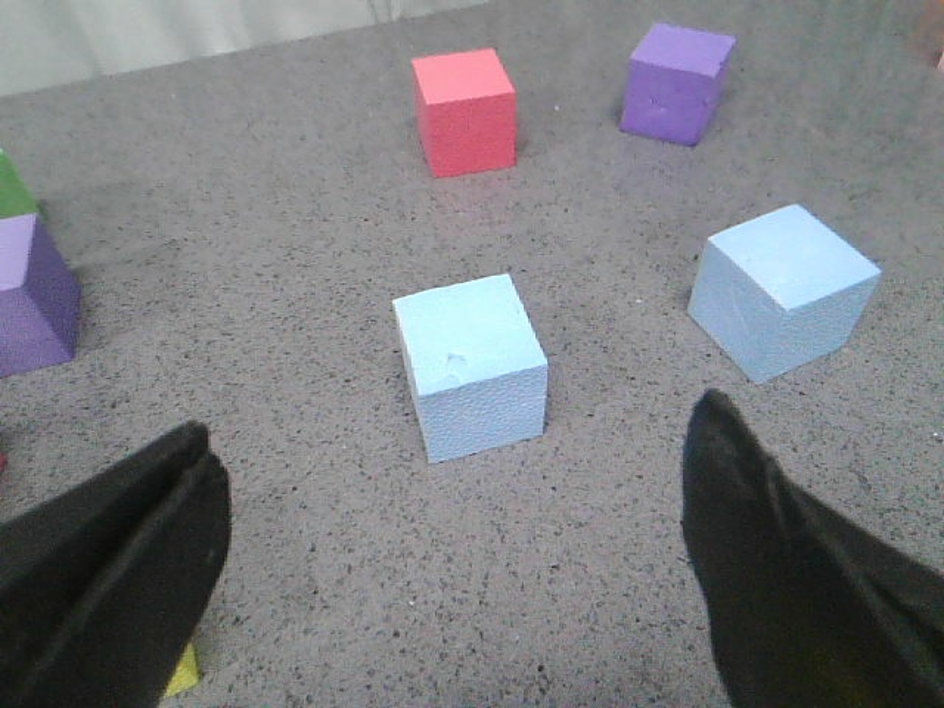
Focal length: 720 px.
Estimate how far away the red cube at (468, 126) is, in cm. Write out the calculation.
True size ≈ 8.2 cm
Edges: (459, 54), (475, 172)
Size in the image = √((475 − 459)² + (172 − 54)²) = 119 px
Distance = focal length × true size / size in the image = 720 × 8.2 / 119 = 49.6 cm
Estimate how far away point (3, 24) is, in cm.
57.7
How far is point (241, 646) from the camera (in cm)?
30.3
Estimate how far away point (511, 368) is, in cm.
32.0
